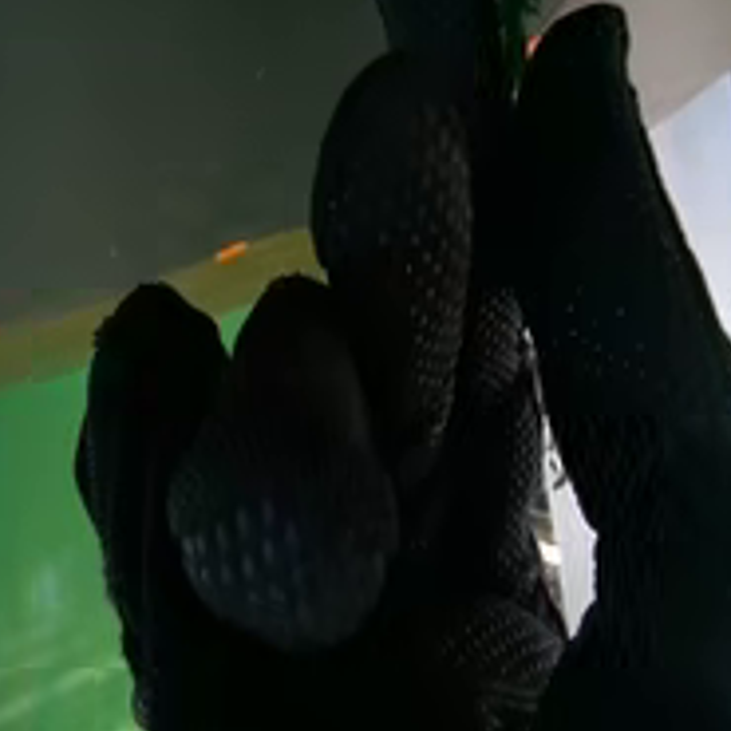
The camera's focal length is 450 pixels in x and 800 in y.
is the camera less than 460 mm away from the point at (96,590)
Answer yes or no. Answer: No
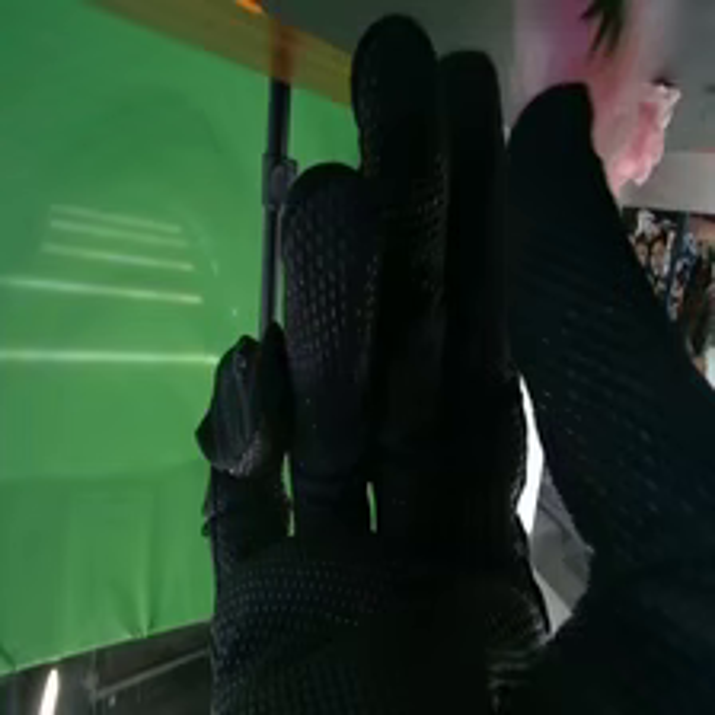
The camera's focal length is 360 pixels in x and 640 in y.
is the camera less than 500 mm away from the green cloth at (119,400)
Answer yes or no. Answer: No
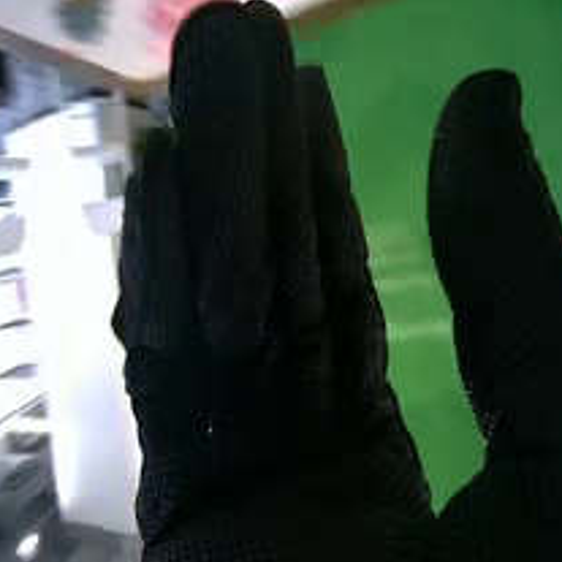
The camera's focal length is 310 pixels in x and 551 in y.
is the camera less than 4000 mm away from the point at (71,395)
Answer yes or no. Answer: Yes
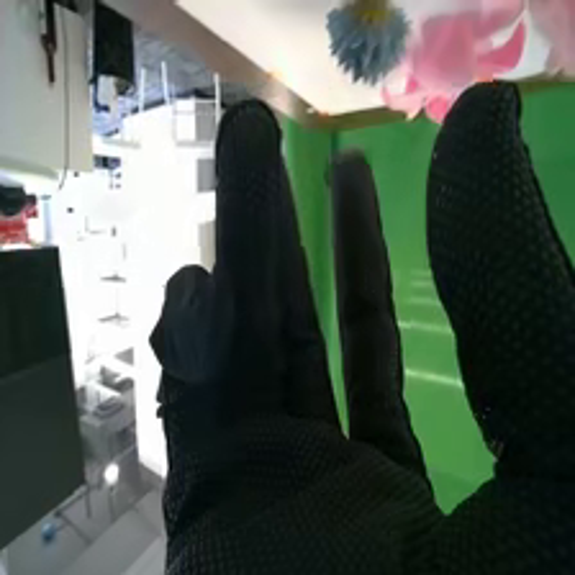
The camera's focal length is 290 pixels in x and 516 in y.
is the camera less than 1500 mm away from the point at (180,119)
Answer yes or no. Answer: No
